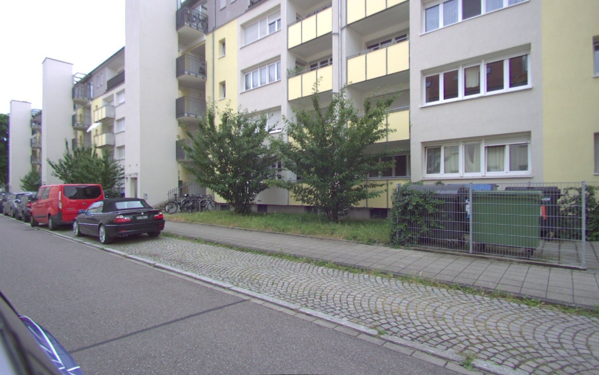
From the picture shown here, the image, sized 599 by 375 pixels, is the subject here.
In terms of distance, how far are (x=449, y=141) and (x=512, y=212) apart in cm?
621

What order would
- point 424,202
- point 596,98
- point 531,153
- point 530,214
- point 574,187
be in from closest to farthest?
1. point 530,214
2. point 424,202
3. point 574,187
4. point 596,98
5. point 531,153

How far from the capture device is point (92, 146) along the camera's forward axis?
3723 centimetres

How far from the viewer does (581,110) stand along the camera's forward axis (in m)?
9.17

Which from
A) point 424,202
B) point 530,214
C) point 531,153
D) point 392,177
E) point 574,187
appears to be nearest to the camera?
point 530,214

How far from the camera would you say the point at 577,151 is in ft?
30.3

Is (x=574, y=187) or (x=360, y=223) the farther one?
(x=360, y=223)

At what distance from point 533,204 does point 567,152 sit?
5.23 meters

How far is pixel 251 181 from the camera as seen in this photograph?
14860mm

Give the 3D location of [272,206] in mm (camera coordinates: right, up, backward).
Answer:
(-1305, -1123, -17806)

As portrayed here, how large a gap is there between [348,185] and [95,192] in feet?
39.0

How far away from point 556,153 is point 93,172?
3086 centimetres

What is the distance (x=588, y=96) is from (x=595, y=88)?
0.26m

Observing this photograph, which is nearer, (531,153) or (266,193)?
(531,153)

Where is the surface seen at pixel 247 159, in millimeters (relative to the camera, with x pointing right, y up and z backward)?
(-2193, 1208, -14344)

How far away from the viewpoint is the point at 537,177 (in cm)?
983

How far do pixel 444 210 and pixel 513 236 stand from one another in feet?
4.35

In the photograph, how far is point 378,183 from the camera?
1340 centimetres

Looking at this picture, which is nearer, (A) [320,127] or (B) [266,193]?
(A) [320,127]

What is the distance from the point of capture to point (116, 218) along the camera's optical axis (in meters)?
9.28

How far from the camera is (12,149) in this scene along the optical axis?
51.1 m

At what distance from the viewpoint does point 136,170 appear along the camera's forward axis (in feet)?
64.5

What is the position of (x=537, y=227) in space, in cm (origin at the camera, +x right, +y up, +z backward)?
(461, -76, -591)
